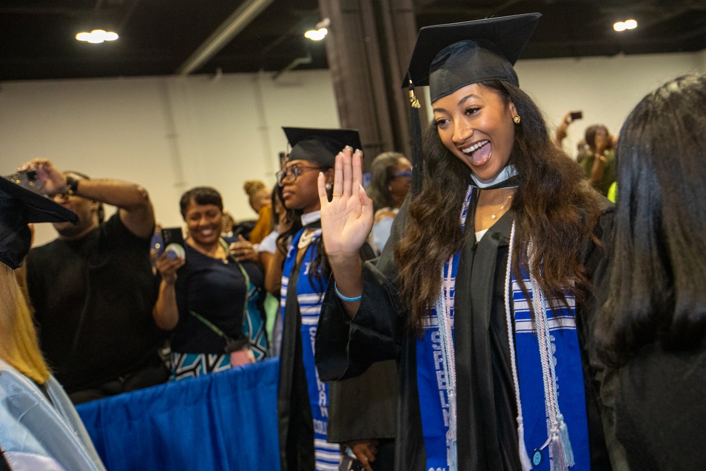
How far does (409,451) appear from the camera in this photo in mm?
1922

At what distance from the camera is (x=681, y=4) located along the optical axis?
342cm

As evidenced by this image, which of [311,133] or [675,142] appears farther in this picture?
[311,133]

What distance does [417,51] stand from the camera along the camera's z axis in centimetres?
197

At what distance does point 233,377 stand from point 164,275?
2.16ft

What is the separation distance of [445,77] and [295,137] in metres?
1.37

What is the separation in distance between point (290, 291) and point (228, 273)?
76 cm

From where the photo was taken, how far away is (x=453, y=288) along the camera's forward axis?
185 centimetres

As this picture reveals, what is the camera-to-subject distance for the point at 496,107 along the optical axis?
185cm

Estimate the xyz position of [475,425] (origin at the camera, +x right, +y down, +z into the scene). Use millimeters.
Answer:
(338, 524, 1704)

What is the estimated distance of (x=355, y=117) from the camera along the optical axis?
13.8 feet

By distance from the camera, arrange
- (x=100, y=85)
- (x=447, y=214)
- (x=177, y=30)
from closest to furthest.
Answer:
(x=447, y=214) → (x=177, y=30) → (x=100, y=85)

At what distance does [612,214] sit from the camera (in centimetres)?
168

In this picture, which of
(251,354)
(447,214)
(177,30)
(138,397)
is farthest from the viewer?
(177,30)

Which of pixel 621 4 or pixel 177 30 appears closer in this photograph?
pixel 621 4

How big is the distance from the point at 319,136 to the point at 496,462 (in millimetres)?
1895

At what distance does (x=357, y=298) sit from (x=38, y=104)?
7.80 meters

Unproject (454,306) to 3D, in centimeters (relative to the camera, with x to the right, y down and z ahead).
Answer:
(30, 21, 182)

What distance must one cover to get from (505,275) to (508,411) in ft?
1.23

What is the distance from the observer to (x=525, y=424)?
1.68 meters

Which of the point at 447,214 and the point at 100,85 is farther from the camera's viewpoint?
the point at 100,85

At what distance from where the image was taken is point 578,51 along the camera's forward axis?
5.67m

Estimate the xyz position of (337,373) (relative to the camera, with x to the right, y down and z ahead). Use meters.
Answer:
(-0.05, 0.44, 1.96)
